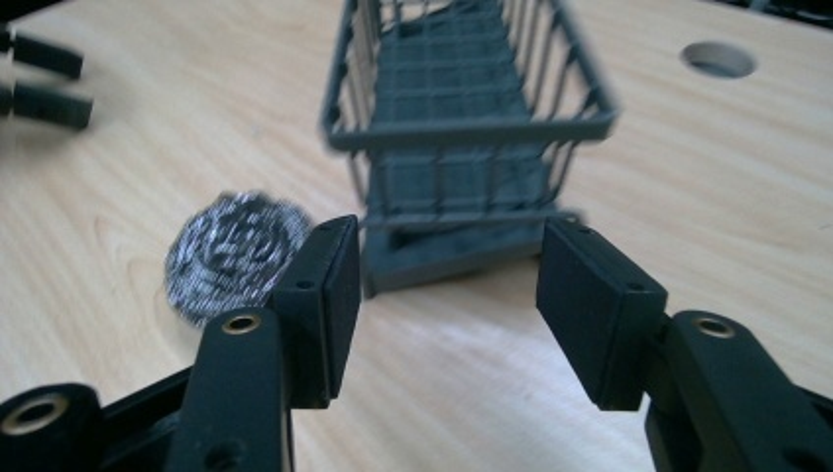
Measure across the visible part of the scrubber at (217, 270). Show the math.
Actual size ≈ 6.2 cm
Endpoints: (186, 317), (268, 197)
Apparent size = √((268 − 186)² + (317 − 197)²) = 145 px
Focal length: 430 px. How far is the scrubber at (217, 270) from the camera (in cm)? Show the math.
Distance = focal length × actual size ÷ apparent size = 430 × 6.2 ÷ 145 = 18.4 cm
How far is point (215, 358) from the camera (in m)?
0.061
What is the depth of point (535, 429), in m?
0.171
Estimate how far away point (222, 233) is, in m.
0.187
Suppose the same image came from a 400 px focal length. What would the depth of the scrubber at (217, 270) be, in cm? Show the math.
Distance = focal length × actual size ÷ apparent size = 400 × 6.2 ÷ 145 = 17.1 cm
